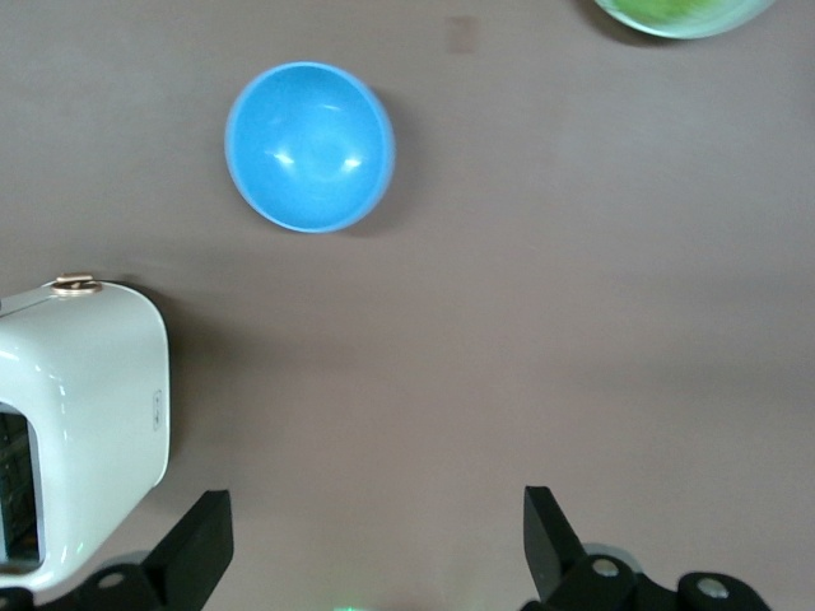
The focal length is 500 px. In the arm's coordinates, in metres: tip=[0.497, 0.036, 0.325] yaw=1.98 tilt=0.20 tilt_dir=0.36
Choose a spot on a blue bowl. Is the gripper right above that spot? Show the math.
Blue bowl: at (310, 134)
Going straight down, the gripper lands at: (404, 278)
Offset right in the picture ≈ -0.083 m
Offset up in the picture ≈ 0.136 m
Picture right, in the arm's axes = (cos(yaw), sin(yaw)) = (cos(1.98), sin(1.98)) = (-0.398, 0.917)
Picture up, in the arm's axes = (-sin(yaw), cos(yaw)) = (-0.917, -0.398)
Move = offset right × picture right + offset up × picture up = -0.083 × (-0.398, 0.917) + 0.136 × (-0.917, -0.398) = (-0.092, -0.130) m
Target = tip + move = (0.497, 0.036) + (-0.092, -0.130) = (0.405, -0.094) m
Length of the move = √((-0.092)² + (-0.130)²) = 0.159 m
Lined up (within 0.02 m)? 0.159 ≥ 0.02, so no
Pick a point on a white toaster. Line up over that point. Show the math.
White toaster: at (83, 340)
Going straight down, the gripper lands at: (404, 278)
Offset right in the picture ≈ -0.251 m
Offset up in the picture ≈ -0.021 m
Picture right, in the arm's axes = (cos(yaw), sin(yaw)) = (cos(1.98), sin(1.98)) = (-0.398, 0.917)
Picture up, in the arm's axes = (-sin(yaw), cos(yaw)) = (-0.917, -0.398)
Move = offset right × picture right + offset up × picture up = -0.251 × (-0.398, 0.917) + (-0.021) × (-0.917, -0.398) = (0.119, -0.222) m
Target = tip + move = (0.497, 0.036) + (0.119, -0.222) = (0.616, -0.186) m
Length of the move = √(0.119² + (-0.222)²) = 0.252 m
Lined up already (within 0.02 m)? 0.252 ≥ 0.02, so no
